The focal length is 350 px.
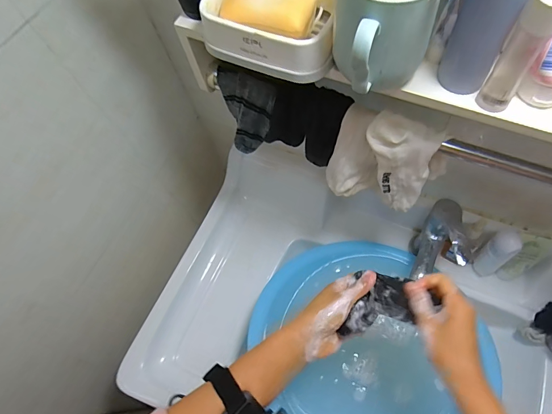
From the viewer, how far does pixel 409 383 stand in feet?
1.707

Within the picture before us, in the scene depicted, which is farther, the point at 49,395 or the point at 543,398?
the point at 49,395

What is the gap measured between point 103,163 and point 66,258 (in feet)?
0.491

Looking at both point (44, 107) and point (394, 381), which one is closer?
point (44, 107)

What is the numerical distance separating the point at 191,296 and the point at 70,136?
0.307 m

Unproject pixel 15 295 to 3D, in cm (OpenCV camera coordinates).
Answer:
(-33.6, 11.8, 50.0)

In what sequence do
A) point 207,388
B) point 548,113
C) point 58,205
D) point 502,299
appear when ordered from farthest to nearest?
point 502,299 > point 58,205 > point 207,388 > point 548,113

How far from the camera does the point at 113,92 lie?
1.748 ft

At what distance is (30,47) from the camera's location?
16.51 inches

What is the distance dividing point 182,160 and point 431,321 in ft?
1.794

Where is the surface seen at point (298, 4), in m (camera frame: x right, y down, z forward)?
(0.023, -0.181, 0.327)

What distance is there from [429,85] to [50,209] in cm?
48.9

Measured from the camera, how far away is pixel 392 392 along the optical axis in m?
0.524

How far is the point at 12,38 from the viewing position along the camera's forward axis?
40.1cm

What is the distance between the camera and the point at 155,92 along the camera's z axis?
0.604 meters

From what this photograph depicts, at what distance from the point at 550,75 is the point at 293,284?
448 millimetres

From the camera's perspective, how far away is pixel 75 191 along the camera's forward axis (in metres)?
0.528

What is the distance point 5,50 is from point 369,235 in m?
0.554

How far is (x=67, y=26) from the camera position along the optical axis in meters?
0.446

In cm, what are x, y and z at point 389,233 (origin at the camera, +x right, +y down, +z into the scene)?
(21.7, 5.1, 63.8)

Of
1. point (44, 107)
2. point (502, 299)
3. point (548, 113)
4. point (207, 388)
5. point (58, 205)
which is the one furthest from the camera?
point (502, 299)

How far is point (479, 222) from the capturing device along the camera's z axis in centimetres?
49.8

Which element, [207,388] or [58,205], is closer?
[207,388]
